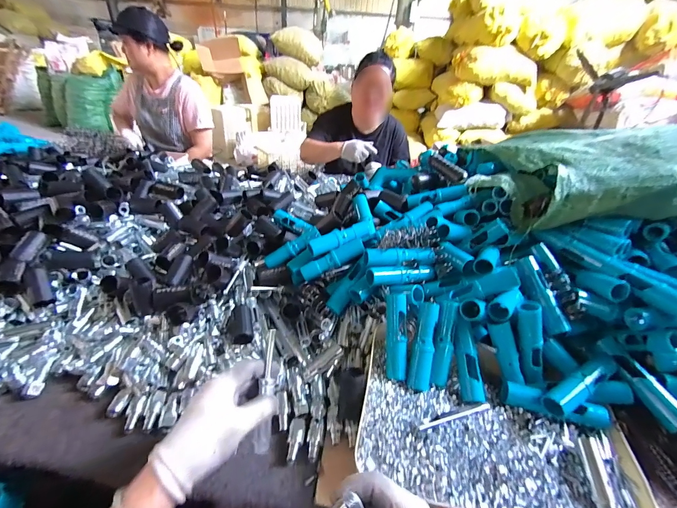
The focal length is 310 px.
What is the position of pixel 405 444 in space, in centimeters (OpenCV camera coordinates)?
(8.0, 22.8, 36.5)

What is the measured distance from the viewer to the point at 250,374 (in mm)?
344

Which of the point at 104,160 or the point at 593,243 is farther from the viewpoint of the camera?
the point at 104,160

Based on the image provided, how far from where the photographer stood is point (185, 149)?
5.129ft

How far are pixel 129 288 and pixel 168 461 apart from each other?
348 millimetres

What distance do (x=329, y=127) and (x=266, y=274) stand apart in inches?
44.04

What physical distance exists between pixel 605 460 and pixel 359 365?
323 millimetres

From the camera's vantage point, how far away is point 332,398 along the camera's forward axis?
451 millimetres

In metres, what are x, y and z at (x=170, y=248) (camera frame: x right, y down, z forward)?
(-0.331, -0.011, 0.599)

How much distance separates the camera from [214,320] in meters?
0.518

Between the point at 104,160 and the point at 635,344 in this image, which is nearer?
the point at 635,344

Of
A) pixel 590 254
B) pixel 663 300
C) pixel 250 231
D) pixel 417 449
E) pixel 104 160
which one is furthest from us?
pixel 104 160

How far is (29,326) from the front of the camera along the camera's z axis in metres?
0.510

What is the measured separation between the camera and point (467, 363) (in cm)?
44.4

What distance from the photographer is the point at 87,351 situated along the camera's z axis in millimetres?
475

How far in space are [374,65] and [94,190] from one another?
1.114 meters

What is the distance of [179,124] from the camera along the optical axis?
1.499 metres

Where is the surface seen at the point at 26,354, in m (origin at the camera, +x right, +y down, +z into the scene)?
(-0.480, 0.155, 0.461)

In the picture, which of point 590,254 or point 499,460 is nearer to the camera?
point 499,460

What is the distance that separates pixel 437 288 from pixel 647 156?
0.418 meters

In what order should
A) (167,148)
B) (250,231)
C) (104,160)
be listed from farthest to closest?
1. (167,148)
2. (104,160)
3. (250,231)

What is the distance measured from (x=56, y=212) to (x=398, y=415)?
70.8 cm

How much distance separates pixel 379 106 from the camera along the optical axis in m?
1.387
